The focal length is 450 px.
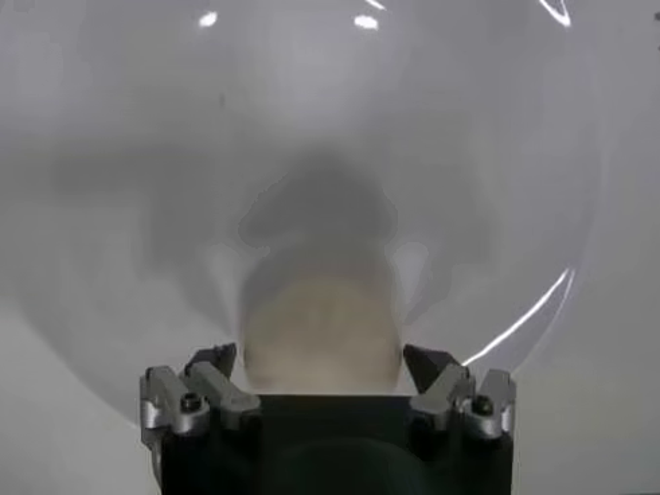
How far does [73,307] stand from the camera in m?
0.22

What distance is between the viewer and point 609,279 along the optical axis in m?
0.28

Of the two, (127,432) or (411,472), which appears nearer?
(411,472)

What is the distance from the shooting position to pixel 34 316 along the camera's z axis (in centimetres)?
21.5

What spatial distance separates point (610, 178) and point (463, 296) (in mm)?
116

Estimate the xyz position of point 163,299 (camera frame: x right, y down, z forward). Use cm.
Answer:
(-9.1, 2.8, 23.5)

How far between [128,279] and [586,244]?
0.27m

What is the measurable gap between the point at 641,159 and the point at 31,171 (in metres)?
0.34

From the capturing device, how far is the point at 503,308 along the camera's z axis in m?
0.27

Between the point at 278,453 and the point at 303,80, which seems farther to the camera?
the point at 303,80

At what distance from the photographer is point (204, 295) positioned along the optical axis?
0.788 feet

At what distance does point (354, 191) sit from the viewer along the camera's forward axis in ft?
0.83

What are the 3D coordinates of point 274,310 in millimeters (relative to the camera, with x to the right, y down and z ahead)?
(-30, 34, 239)

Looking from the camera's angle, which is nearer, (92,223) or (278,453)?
(278,453)

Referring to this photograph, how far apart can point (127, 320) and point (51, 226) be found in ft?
0.20

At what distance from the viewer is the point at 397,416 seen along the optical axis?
0.16 metres

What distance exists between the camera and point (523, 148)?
262 mm

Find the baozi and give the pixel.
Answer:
[320,316]
